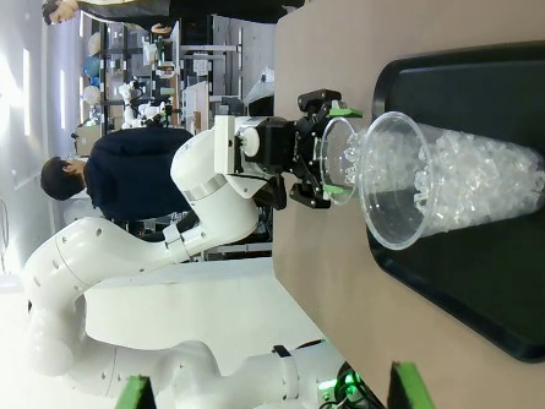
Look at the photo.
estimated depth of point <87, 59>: 543.7 centimetres
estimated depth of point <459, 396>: 42.2 centimetres
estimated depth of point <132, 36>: 529.2 centimetres
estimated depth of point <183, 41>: 522.0 centimetres
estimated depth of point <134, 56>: 532.2 centimetres
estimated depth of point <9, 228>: 377.6 centimetres
